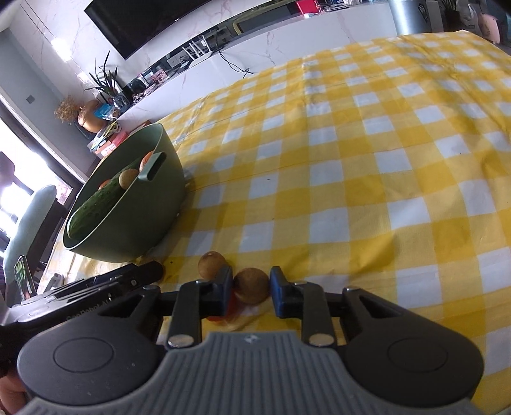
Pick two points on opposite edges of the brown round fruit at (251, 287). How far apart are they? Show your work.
True size ≈ 2.3 cm
Edges: (251, 267), (251, 304)
Size in the image = 304 − 267 = 37 px
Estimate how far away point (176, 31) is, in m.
1.41
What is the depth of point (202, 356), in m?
0.05
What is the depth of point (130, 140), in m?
0.32
